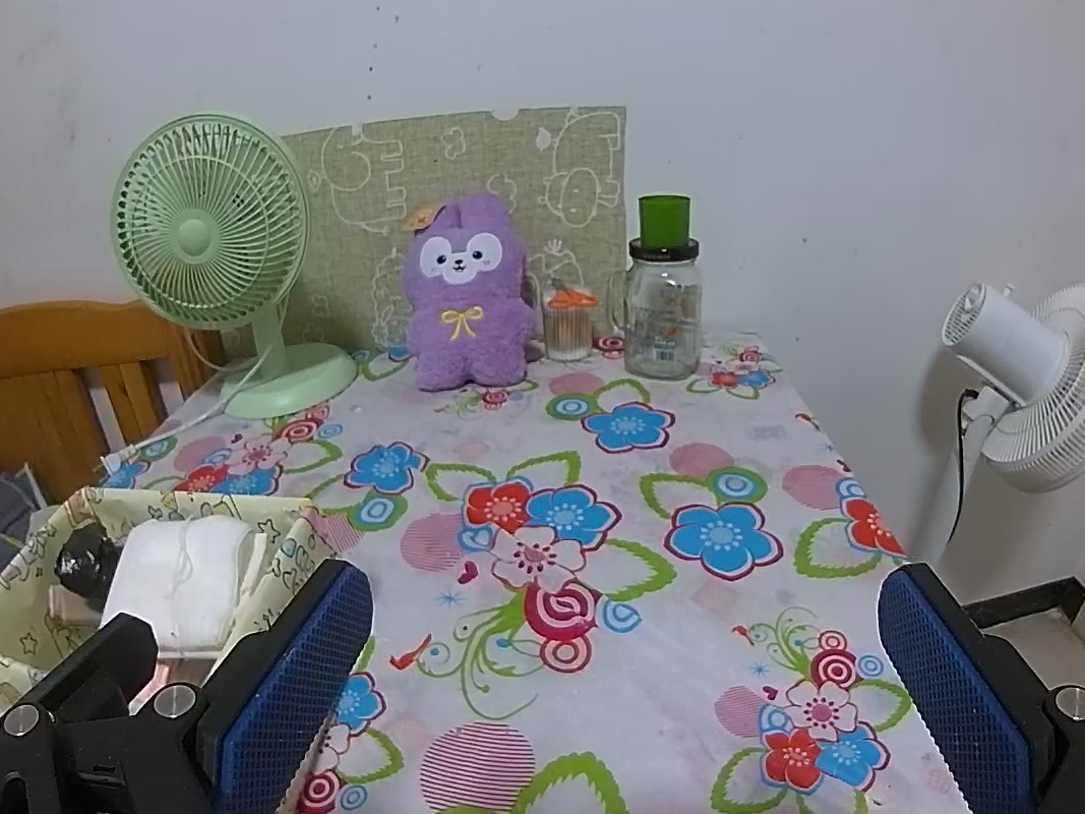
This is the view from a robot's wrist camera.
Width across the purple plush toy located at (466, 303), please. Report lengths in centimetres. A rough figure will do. Around 13 cm, I'd say.
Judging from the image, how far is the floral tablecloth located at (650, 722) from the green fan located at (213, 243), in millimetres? Best guess: 527 mm.
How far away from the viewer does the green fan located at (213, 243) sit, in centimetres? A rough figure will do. Estimated at 47 cm.
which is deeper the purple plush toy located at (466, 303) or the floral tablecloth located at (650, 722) It's the purple plush toy.
